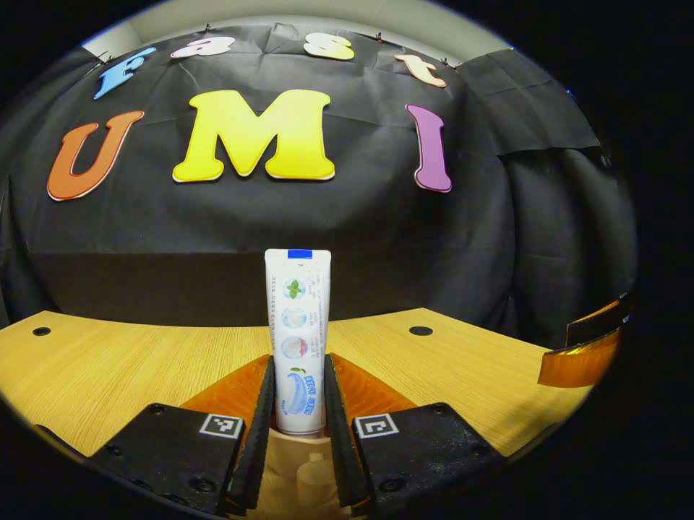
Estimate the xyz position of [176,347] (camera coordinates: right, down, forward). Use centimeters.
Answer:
(-29.5, 17.9, 29.9)

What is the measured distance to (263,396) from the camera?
8.5cm

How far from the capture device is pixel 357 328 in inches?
18.55

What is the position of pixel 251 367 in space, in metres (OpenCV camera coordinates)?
(-0.054, 0.073, 0.116)

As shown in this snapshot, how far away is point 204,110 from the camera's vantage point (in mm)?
361

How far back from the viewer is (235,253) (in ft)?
1.36

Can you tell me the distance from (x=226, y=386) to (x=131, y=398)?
9.07 inches

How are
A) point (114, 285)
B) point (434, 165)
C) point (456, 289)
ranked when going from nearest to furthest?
point (114, 285) < point (434, 165) < point (456, 289)

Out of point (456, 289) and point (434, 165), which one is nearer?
point (434, 165)

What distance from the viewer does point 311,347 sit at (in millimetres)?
118

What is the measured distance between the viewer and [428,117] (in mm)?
536

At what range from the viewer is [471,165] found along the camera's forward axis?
0.61 m

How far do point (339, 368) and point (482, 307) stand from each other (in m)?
0.77

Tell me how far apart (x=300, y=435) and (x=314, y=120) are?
61.7 centimetres

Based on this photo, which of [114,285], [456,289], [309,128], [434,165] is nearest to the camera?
[114,285]

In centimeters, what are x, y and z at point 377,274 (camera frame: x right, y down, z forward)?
(7.3, 3.8, 55.3)

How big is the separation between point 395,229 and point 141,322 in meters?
0.64

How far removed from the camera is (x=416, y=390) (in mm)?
243

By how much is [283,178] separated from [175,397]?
0.48 metres

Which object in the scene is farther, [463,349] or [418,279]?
[418,279]

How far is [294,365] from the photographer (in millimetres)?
113

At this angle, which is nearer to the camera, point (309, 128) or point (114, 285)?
point (114, 285)

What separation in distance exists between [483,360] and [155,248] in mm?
665
